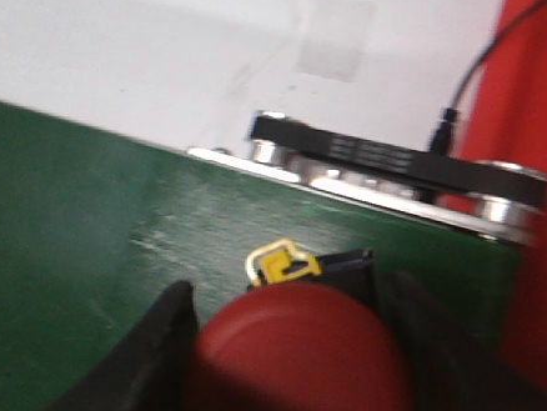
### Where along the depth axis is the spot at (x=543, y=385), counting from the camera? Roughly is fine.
26 centimetres

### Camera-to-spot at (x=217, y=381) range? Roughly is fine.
9 centimetres

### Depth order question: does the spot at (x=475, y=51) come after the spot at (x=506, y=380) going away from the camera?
Yes

